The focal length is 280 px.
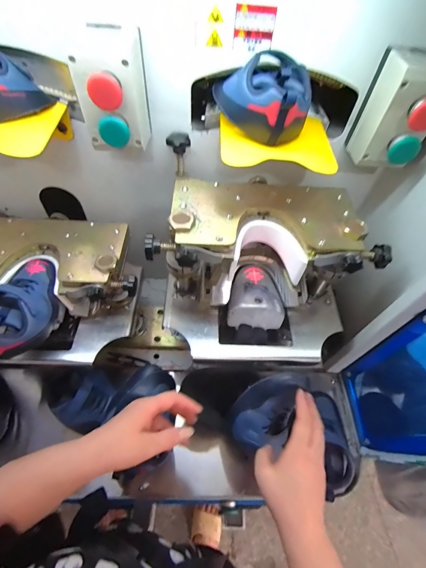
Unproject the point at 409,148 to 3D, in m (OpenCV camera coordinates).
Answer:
(0.258, -0.178, 0.371)

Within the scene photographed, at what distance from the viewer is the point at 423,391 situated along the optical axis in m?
0.404

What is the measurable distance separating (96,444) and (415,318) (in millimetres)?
459

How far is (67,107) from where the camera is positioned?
0.415 m

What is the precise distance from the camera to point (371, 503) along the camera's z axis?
3.723ft

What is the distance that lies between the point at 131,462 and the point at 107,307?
293 millimetres

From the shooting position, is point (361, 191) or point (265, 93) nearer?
point (265, 93)

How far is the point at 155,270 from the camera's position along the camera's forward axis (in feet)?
2.498

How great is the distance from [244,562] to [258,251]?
1.204 metres

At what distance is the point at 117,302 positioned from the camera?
1.734ft

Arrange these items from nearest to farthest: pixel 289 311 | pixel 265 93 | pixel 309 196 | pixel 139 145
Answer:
pixel 265 93, pixel 139 145, pixel 309 196, pixel 289 311

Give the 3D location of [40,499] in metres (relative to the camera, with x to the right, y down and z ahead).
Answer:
(-0.180, 0.225, 0.295)

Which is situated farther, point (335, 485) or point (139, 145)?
point (335, 485)

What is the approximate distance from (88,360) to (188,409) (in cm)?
20.6

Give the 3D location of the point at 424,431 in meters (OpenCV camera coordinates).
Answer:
(0.300, 0.209, 0.400)

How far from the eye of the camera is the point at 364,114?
39.9cm

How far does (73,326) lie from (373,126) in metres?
0.588

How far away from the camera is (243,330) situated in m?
0.506

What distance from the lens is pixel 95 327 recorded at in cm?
52.6

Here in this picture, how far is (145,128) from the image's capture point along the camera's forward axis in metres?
0.396

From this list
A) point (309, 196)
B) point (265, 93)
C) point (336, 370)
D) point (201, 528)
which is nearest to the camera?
point (265, 93)

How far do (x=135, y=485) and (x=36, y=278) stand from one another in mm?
415
